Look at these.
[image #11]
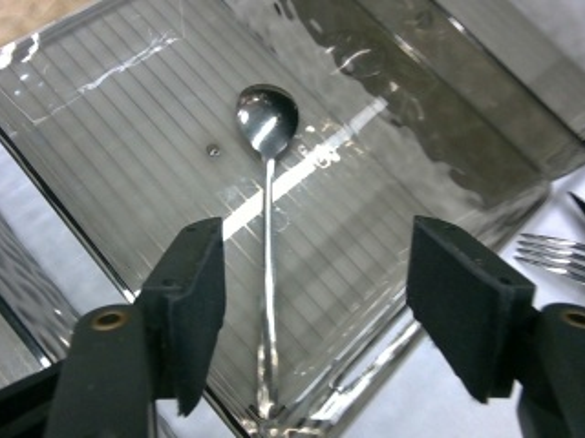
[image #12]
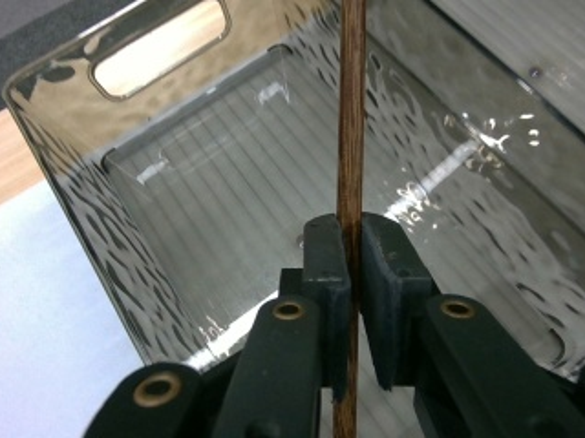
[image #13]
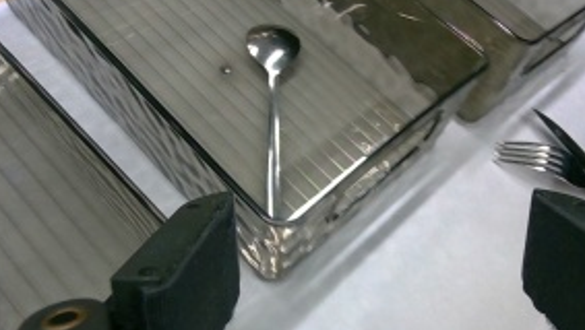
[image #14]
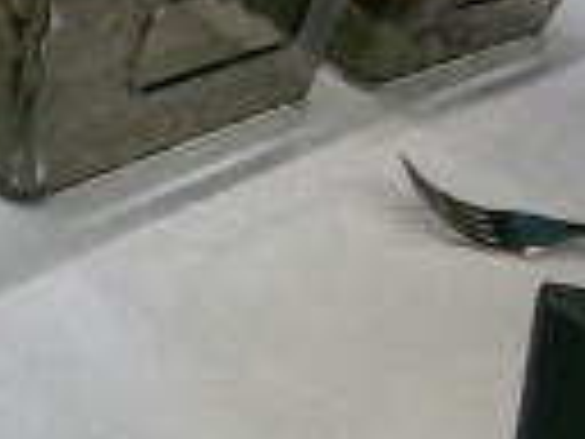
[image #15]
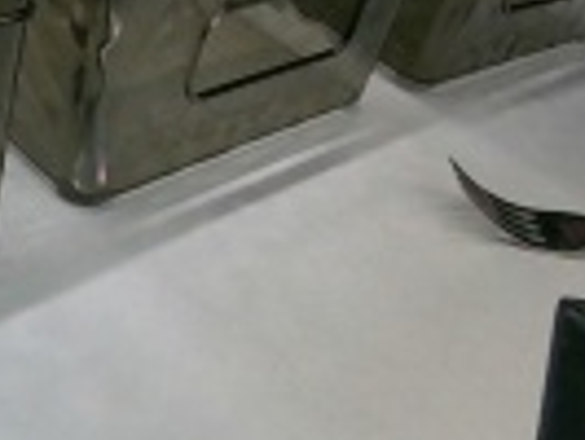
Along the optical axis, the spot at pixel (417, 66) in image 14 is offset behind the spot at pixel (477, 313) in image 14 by 4.5 inches.
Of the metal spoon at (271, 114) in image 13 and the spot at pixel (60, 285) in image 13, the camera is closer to the spot at pixel (60, 285) in image 13.
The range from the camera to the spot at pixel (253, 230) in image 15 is 12.2 inches.
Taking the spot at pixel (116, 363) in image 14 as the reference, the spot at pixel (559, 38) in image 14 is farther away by 10.9 inches.
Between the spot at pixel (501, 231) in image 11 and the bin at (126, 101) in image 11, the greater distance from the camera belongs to the bin at (126, 101) in image 11.
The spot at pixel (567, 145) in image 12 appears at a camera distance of 6.1 inches.
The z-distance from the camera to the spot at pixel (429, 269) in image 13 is 9.7 inches.
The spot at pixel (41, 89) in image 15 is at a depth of 11.1 inches.
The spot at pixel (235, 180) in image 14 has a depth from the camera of 13.2 inches.
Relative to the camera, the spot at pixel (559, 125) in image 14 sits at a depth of 17.7 inches.
